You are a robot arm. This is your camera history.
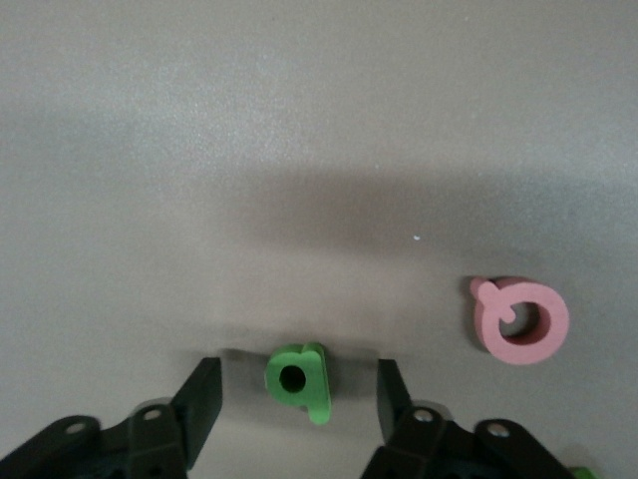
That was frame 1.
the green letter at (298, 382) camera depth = 16 centimetres
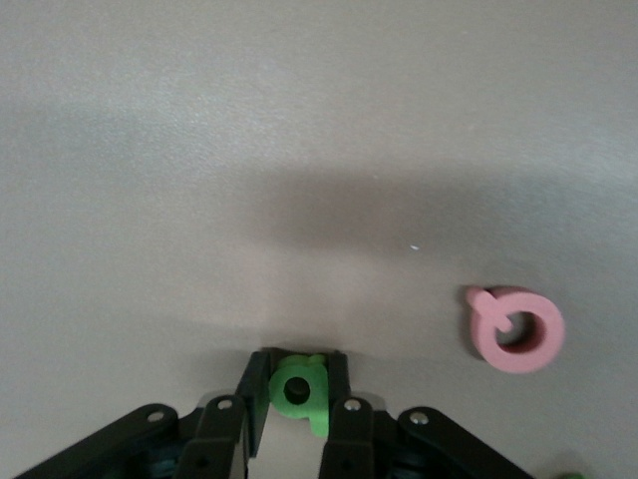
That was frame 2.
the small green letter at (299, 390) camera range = 16 centimetres
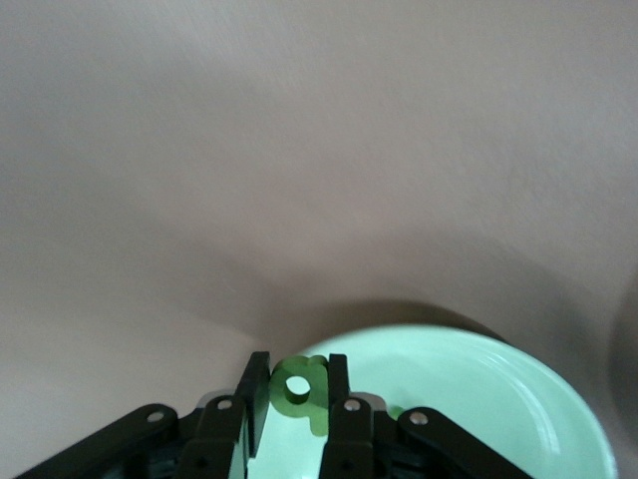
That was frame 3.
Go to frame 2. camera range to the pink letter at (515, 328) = 15 centimetres
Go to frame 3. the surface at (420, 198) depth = 19 centimetres
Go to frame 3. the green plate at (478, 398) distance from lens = 20 centimetres
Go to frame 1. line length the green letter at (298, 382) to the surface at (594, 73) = 16 centimetres
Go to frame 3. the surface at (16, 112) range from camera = 19 centimetres
